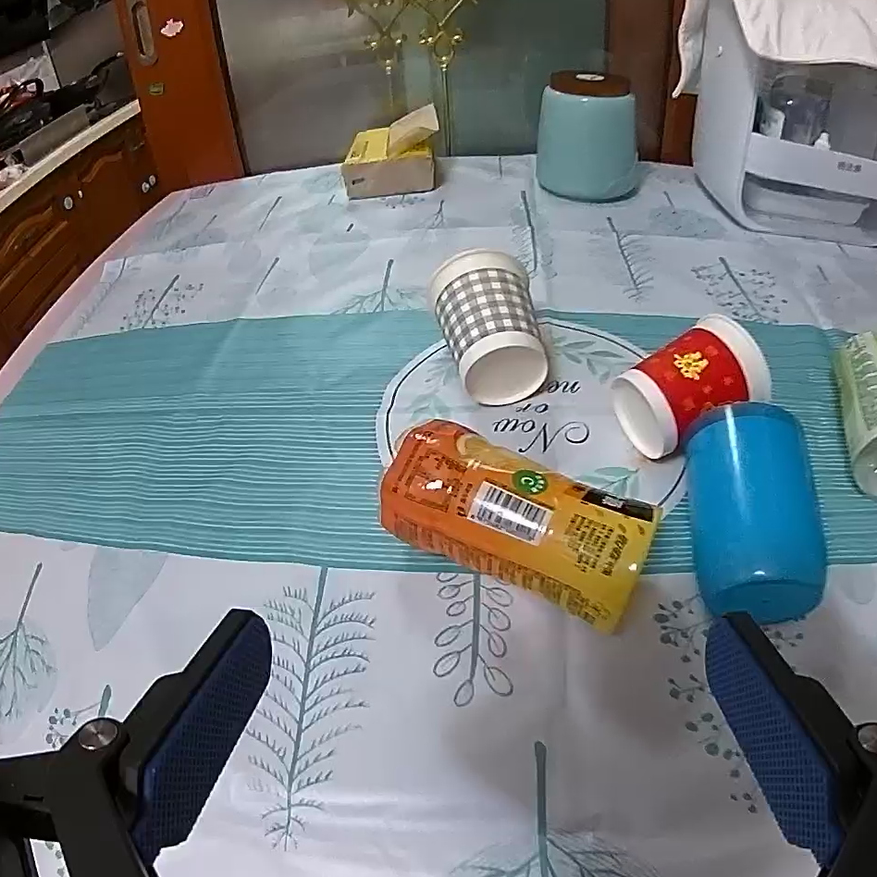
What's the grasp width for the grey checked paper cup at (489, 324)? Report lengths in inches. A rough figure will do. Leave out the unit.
2
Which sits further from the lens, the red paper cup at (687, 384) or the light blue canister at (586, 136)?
light blue canister
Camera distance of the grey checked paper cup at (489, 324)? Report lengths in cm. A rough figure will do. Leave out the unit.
33
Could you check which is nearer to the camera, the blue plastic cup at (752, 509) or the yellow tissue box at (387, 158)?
blue plastic cup
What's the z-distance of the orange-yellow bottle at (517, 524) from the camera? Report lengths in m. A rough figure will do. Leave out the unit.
0.24
